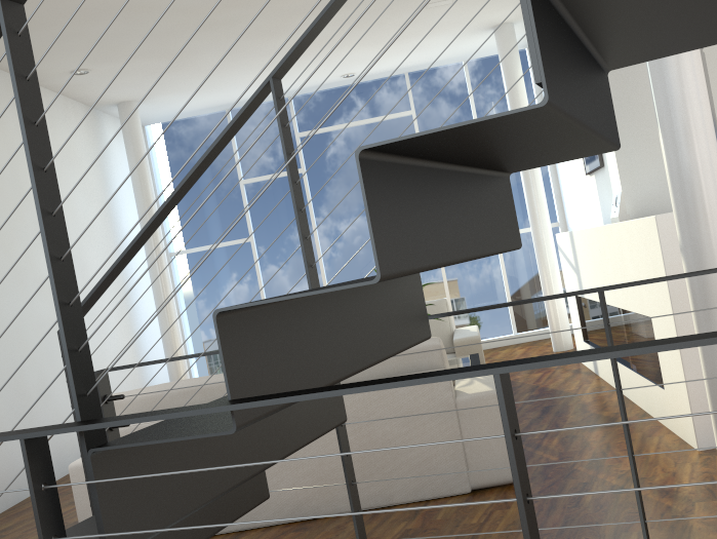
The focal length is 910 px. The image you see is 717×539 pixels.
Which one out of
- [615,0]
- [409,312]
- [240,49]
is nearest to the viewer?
[615,0]

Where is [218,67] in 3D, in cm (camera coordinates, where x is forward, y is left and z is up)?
(631, 96, 139)

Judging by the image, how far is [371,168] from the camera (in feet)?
3.86

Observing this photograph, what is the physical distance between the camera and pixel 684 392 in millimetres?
3219

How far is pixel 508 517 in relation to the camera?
2829 mm

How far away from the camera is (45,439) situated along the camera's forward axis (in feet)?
4.33

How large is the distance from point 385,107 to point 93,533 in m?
6.48

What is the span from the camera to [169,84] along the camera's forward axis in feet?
21.5

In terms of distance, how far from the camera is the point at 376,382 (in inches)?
43.4

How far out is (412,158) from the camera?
4.37 ft

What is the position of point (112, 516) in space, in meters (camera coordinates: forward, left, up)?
(1.34, 0.36, -0.36)

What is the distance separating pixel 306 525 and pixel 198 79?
4.16 meters

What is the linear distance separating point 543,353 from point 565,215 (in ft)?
4.60

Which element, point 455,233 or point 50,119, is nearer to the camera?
point 455,233

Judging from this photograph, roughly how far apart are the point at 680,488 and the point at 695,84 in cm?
123

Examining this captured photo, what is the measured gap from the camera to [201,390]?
3.35 meters

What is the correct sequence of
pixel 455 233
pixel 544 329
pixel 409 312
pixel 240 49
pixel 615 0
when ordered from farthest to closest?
pixel 544 329 > pixel 240 49 > pixel 409 312 > pixel 455 233 > pixel 615 0

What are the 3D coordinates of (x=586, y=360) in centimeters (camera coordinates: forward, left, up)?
(99, -25, -10)

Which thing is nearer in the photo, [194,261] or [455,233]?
[455,233]

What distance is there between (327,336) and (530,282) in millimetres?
6248

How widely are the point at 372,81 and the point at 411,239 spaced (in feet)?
21.7

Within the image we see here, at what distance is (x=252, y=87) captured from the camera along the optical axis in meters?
7.14

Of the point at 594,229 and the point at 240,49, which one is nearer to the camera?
the point at 594,229
